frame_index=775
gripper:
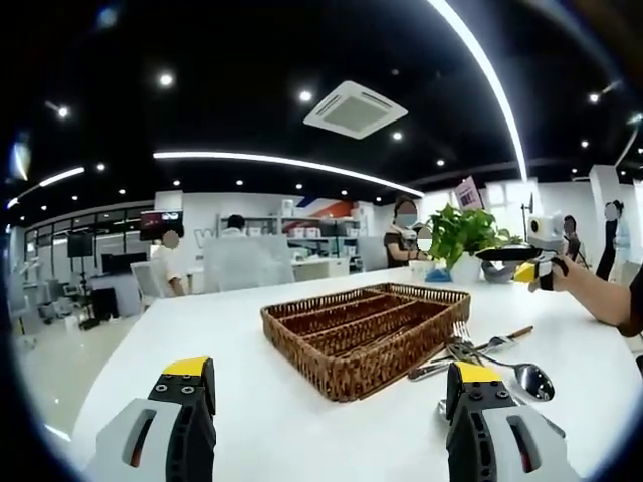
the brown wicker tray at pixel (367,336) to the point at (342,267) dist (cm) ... 288.6
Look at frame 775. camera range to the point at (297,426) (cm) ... 14.3
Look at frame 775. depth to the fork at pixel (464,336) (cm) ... 27.4
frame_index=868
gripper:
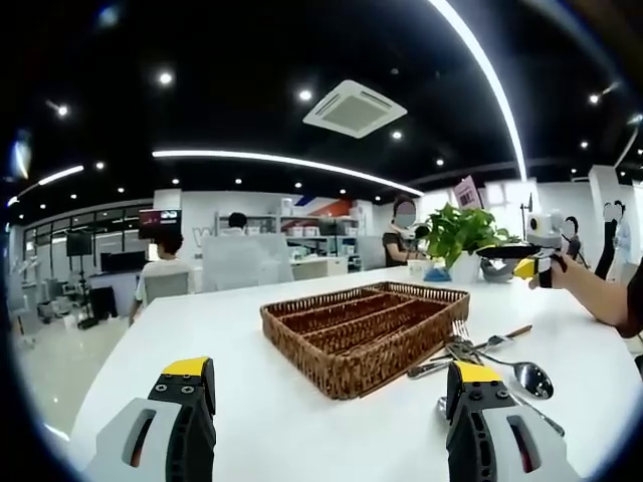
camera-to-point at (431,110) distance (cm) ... 201.6
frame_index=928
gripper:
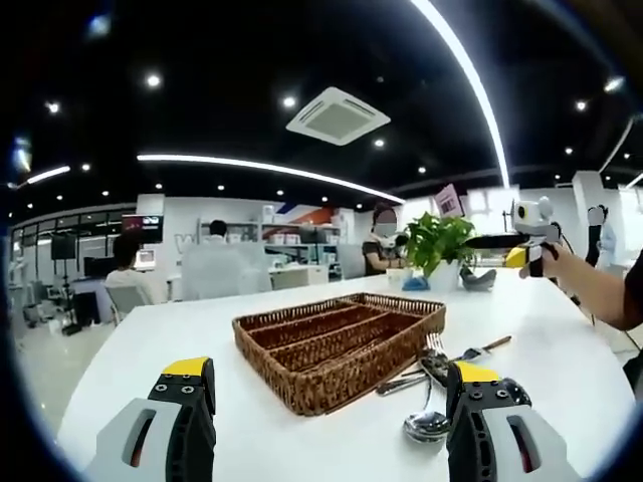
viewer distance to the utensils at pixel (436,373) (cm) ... 21.2
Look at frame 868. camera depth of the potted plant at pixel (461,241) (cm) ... 67.0
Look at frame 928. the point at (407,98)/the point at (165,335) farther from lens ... point at (407,98)
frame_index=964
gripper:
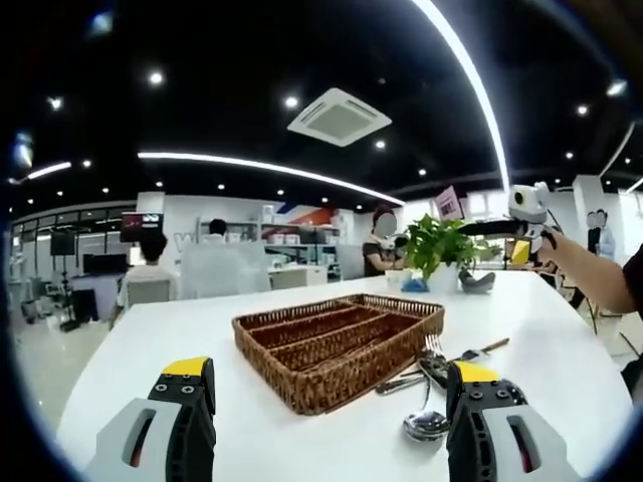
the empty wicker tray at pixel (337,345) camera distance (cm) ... 30.1
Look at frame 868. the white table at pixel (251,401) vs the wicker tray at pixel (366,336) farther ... wicker tray
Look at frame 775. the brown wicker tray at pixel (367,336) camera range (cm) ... 30.3
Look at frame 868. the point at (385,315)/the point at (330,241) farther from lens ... point at (330,241)
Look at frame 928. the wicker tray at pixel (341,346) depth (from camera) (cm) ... 30.3
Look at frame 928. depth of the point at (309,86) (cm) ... 164.9
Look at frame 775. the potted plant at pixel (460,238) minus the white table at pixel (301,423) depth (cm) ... 52.1
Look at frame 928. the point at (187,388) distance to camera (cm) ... 6.0
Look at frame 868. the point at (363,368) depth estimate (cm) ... 19.0
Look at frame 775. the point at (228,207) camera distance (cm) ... 398.2
